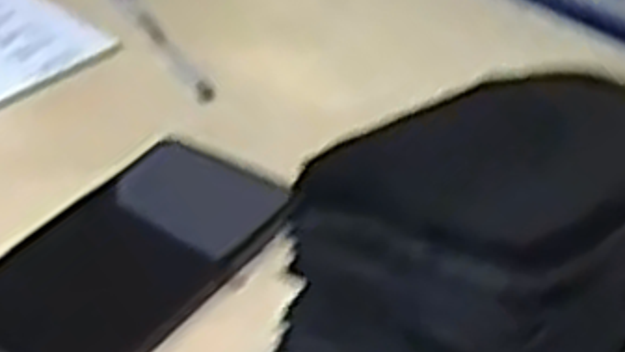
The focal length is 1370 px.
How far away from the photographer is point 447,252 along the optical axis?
35.7cm

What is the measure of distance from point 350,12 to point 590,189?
0.418 meters

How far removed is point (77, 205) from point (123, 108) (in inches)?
3.38

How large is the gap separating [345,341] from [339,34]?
0.379 m

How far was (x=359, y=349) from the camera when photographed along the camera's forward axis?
1.262 ft

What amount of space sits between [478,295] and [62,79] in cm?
37.1

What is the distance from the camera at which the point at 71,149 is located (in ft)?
2.030

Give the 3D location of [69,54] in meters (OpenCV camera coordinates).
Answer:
(-0.123, -0.061, 0.687)

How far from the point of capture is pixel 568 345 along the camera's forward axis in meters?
0.366

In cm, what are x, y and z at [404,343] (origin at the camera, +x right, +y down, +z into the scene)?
(2.5, 4.5, 37.4)

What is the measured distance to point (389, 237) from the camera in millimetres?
367

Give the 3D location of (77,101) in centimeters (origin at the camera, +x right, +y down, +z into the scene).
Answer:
(-11.5, -3.6, 66.1)

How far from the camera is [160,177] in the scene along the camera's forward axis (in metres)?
0.616

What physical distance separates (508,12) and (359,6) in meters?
0.086

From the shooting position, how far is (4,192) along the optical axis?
58.8 cm

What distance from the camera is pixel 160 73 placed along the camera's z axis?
689 mm

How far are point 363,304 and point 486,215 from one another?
47 millimetres

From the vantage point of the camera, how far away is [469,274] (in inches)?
13.92
